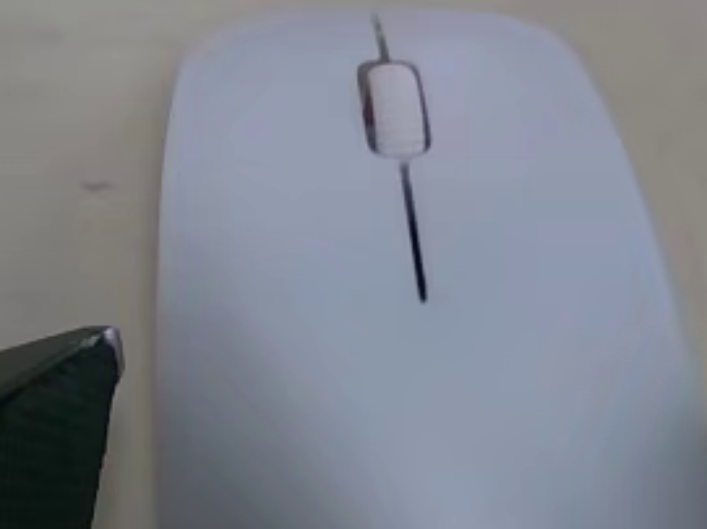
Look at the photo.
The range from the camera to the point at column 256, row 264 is eleven centimetres.
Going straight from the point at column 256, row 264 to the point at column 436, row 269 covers two centimetres.
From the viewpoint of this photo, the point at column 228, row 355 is ten centimetres away.
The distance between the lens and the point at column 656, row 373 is ten centimetres.
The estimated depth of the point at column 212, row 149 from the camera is twelve centimetres.
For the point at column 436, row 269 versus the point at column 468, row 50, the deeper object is the point at column 468, row 50.
